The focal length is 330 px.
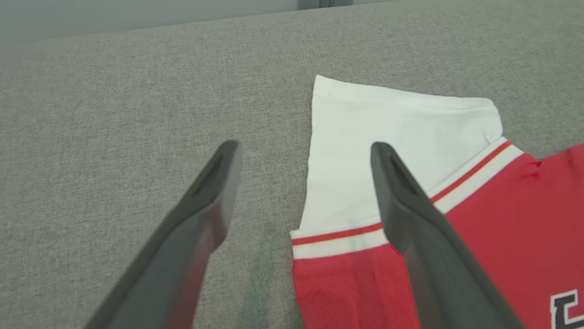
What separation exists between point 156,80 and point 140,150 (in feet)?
0.207

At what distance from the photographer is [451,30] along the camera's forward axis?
28.8cm

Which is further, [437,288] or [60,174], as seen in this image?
[60,174]

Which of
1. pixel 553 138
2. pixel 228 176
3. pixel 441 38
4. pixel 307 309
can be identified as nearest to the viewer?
pixel 228 176

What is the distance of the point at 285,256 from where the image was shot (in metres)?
0.190

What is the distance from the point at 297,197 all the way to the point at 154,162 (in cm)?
9.6

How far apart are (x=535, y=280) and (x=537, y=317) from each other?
2.0cm

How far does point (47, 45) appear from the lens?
10.55 inches

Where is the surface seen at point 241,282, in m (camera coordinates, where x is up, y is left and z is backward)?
(-0.064, 0.027, -0.184)

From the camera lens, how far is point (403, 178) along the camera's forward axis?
8.8cm

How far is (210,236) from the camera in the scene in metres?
0.082

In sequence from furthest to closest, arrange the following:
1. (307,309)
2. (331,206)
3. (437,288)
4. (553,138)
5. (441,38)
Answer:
(441,38) → (553,138) → (331,206) → (307,309) → (437,288)

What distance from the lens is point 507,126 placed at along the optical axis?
23.6cm

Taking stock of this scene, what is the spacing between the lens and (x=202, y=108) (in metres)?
0.232

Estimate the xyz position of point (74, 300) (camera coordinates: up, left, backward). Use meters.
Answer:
(-0.072, 0.115, -0.177)

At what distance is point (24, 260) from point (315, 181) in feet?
0.566

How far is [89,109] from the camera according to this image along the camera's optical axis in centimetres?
22.9

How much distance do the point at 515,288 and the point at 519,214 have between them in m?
0.045

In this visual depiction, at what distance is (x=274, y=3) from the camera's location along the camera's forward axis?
1.872ft

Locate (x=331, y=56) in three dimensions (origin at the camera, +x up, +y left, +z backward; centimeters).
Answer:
(9.0, -3.3, -26.3)

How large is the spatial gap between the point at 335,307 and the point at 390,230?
4.30 inches

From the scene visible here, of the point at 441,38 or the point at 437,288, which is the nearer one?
the point at 437,288

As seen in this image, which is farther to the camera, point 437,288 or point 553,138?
point 553,138
